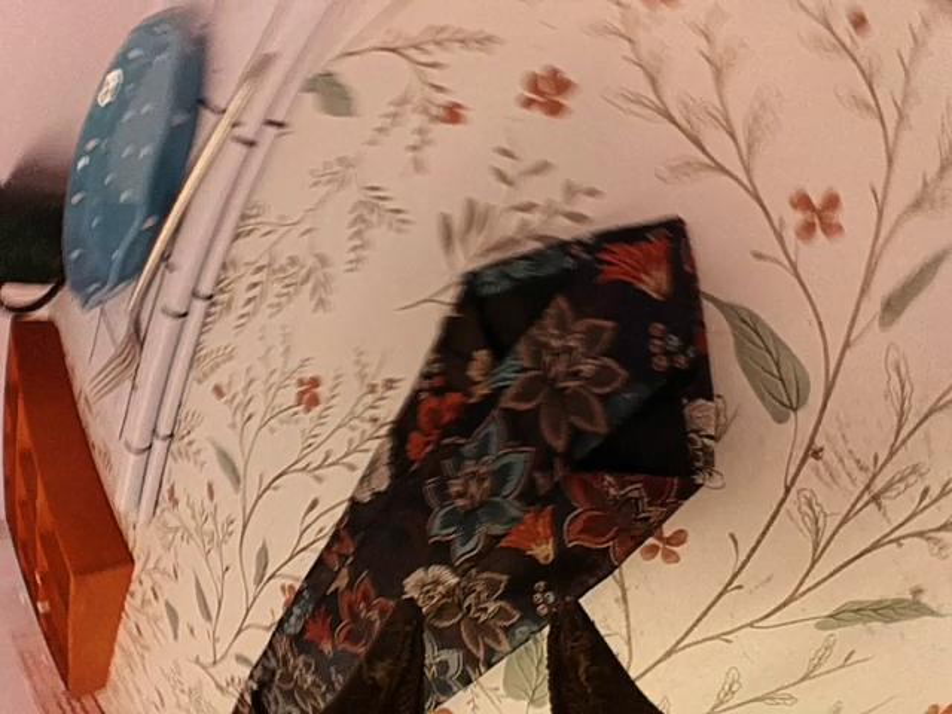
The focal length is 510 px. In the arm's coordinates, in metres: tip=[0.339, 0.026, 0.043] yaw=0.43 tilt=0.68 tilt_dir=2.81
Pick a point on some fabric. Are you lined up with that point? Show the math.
Fabric: at (533, 460)
Spot straight below the gripper: (545, 561)
Offset right in the picture ≈ 0.000 m
Offset up in the picture ≈ 0.028 m
Picture right, in the arm's axes = (cos(yaw), sin(yaw)) = (cos(0.43), sin(0.43)) = (0.909, 0.417)
Picture up, in the arm's axes = (-sin(yaw), cos(yaw)) = (-0.417, 0.909)
Move = offset right × picture right + offset up × picture up = 0.000 × (0.909, 0.417) + 0.028 × (-0.417, 0.909) = (-0.012, 0.025) m
New position = tip + move = (0.339, 0.026) + (-0.012, 0.025) = (0.327, 0.051) m
Distance to move = √((-0.012)² + 0.025²) = 0.028 m
Lined up (within 0.02 m)? 0.028 ≥ 0.02, so no
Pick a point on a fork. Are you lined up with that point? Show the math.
Fork: at (121, 365)
Spot straight below the gripper: (545, 561)
Offset right in the picture ≈ -0.274 m
Offset up in the picture ≈ 0.051 m
Picture right, in the arm's axes = (cos(yaw), sin(yaw)) = (cos(0.43), sin(0.43)) = (0.909, 0.417)
Picture up, in the arm's axes = (-sin(yaw), cos(yaw)) = (-0.417, 0.909)
Move = offset right × picture right + offset up × picture up = -0.274 × (0.909, 0.417) + 0.051 × (-0.417, 0.909) = (-0.270, -0.068) m
New position = tip + move = (0.339, 0.026) + (-0.270, -0.068) = (0.069, -0.042) m
Distance to move = √((-0.270)² + (-0.068)²) = 0.278 m
Lined up (within 0.02 m)? 0.278 ≥ 0.02, so no
